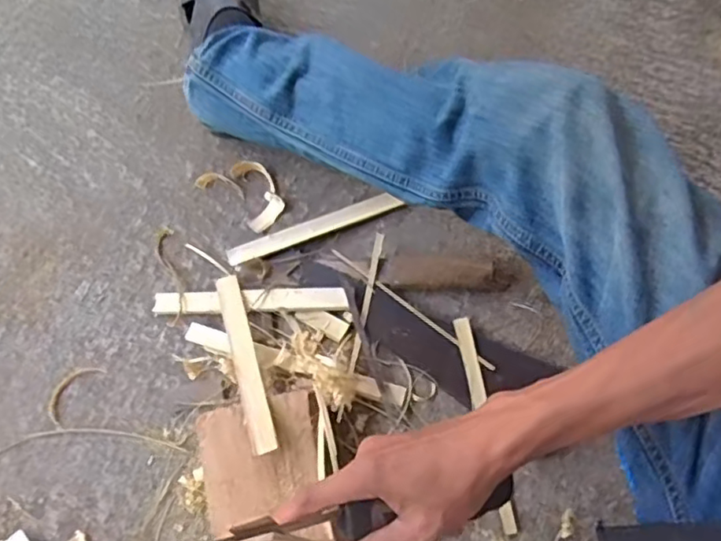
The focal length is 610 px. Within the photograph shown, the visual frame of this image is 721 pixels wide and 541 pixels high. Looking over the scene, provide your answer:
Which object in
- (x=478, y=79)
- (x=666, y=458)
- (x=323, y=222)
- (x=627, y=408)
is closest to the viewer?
(x=627, y=408)

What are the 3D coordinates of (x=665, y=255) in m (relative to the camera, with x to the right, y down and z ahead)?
(0.228, -0.011, 0.443)

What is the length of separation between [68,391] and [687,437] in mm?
614

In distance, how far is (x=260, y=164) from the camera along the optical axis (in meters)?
0.760

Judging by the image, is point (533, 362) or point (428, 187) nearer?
point (428, 187)

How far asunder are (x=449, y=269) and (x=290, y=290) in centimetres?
18.1

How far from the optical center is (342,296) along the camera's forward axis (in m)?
0.679

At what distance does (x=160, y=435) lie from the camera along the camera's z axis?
2.139ft

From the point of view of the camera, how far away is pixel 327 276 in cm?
69.6

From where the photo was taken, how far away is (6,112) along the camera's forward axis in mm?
822

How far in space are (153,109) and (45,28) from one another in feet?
0.672

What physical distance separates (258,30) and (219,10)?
0.224 feet

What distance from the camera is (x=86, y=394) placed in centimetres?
67.6

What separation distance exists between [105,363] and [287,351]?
20.8 cm

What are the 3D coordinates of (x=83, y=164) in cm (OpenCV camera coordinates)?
(-34.7, -13.1, 79.0)

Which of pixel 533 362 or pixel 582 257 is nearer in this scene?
pixel 582 257

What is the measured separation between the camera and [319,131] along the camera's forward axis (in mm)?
652

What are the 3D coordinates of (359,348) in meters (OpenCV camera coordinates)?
(-0.001, 0.086, 0.663)

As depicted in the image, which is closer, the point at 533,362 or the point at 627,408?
the point at 627,408

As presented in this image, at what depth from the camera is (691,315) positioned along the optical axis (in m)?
0.358

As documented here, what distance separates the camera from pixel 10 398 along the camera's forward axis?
0.680 m

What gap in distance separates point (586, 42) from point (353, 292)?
473mm

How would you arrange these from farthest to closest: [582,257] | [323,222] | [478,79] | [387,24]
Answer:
[387,24] > [323,222] > [478,79] > [582,257]
